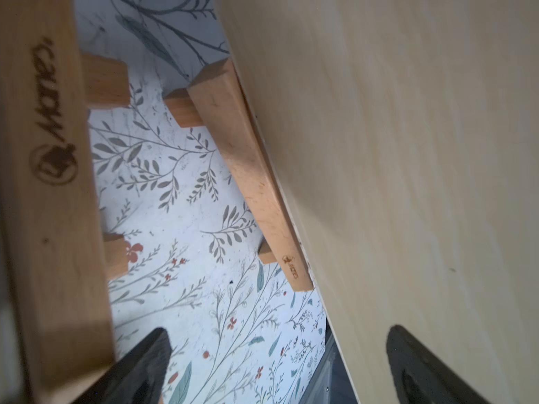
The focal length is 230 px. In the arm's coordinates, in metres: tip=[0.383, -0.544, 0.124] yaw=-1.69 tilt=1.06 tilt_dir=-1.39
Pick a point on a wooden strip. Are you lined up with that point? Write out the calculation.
Wooden strip: at (215, 92)
Going straight down, the gripper lands at: (142, 277)
Offset right in the picture ≈ 0.014 m
Offset up in the picture ≈ 0.095 m
Picture right, in the arm's axes = (cos(yaw), sin(yaw)) = (cos(-1.69), sin(-1.69)) = (-0.119, -0.993)
Picture up, in the arm's axes = (-sin(yaw), cos(yaw)) = (0.993, -0.119)
Move = offset right · picture right + offset up · picture up = 0.014 · (-0.119, -0.993) + 0.095 · (0.993, -0.119) = (0.093, -0.025) m
Goal = tip + move = (0.383, -0.544) + (0.093, -0.025) = (0.476, -0.569) m
Distance to move = √(0.093² + (-0.025)²) = 0.096 m
Lined up (within 0.02 m)? 0.096 ≥ 0.02, so no
